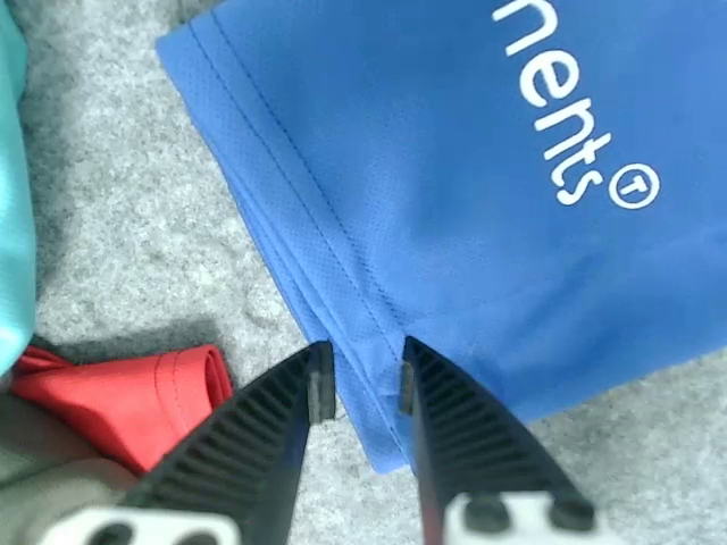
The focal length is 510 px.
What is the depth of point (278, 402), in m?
0.104
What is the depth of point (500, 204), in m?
0.147
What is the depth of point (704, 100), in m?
0.140
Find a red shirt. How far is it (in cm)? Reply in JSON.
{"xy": [125, 391], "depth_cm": 14.8}
